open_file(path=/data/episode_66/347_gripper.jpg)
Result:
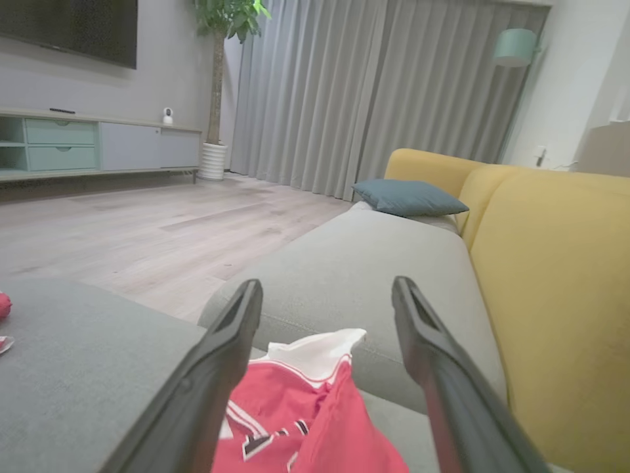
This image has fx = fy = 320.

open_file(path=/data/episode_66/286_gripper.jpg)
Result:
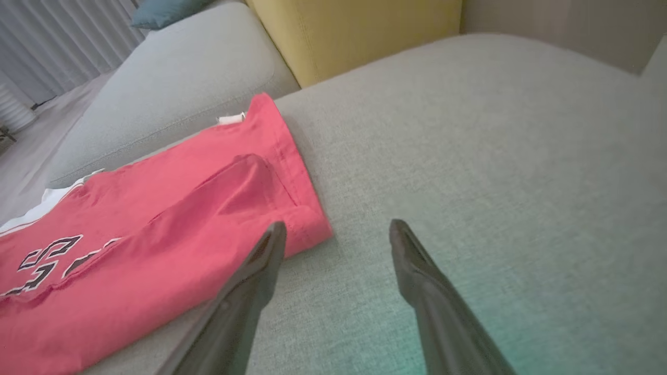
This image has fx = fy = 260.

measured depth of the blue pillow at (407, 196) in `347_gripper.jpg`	1.59 m
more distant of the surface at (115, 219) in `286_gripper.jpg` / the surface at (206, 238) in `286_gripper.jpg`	the surface at (115, 219) in `286_gripper.jpg`
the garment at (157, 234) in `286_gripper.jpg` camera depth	0.18 m
